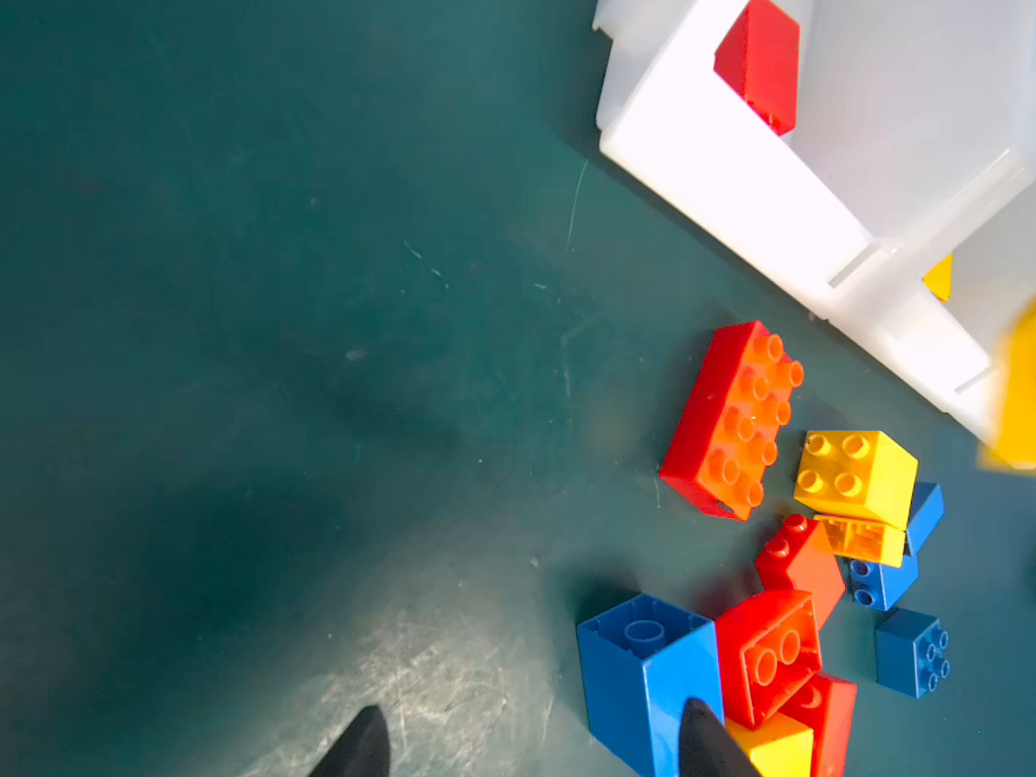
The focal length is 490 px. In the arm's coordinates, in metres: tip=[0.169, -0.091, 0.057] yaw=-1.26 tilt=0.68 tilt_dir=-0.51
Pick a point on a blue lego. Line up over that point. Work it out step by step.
Blue lego: at (642, 678)
Spot straight below the gripper: (431, 620)
Offset right in the image ~ 0.051 m
Offset up in the image ~ -0.017 m
Image right, in the arm's axes = (cos(yaw), sin(yaw)) = (cos(-1.26), sin(-1.26)) = (0.306, -0.952)
Image up, in the arm's axes = (-sin(yaw), cos(yaw)) = (0.952, 0.306)
Move = offset right * image right + offset up * image up = 0.051 * (0.306, -0.952) + (-0.017) * (0.952, 0.306) = (-0.001, -0.054) m
Goal = tip + move = (0.169, -0.091) + (-0.001, -0.054) = (0.168, -0.145) m
Length of the move = sqrt((-0.001)**2 + (-0.054)**2) = 0.054 m
Lined up before moving (within 0.02 m)? 0.054 >= 0.02, so no
